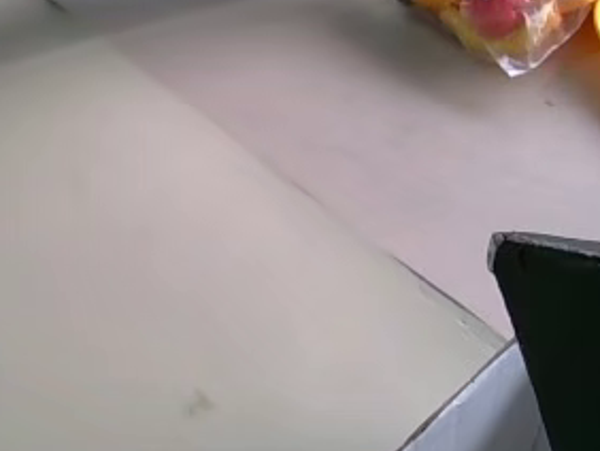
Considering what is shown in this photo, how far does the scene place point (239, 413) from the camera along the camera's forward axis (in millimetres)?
313

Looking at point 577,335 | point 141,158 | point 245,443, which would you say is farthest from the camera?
point 141,158

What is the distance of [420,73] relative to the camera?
1.630 feet

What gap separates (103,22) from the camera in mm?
542

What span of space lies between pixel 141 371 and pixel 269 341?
5.2 centimetres

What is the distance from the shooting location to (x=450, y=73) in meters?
0.50

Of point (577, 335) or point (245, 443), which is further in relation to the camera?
point (245, 443)

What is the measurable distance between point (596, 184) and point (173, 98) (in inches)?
8.79

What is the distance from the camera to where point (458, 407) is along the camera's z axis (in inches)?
8.17

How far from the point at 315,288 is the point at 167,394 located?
0.269 ft

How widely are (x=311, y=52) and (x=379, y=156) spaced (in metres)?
0.11

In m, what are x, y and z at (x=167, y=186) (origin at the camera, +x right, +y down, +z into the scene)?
(-0.066, -0.020, 0.415)

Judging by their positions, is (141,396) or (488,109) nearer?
(141,396)

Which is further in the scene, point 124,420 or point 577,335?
point 124,420

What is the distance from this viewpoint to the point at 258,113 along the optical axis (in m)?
0.47

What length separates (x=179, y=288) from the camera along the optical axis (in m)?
0.36

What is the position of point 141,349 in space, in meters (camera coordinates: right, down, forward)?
(-0.063, 0.050, 0.334)

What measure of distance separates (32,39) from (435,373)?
0.34 m

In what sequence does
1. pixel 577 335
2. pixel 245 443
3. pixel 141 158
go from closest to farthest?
pixel 577 335 → pixel 245 443 → pixel 141 158

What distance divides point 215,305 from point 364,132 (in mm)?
144

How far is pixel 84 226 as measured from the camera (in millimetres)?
390

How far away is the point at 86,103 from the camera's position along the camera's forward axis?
47.0 cm

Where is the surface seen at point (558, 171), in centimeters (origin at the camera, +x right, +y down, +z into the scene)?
(12.3, -2.7, 42.8)
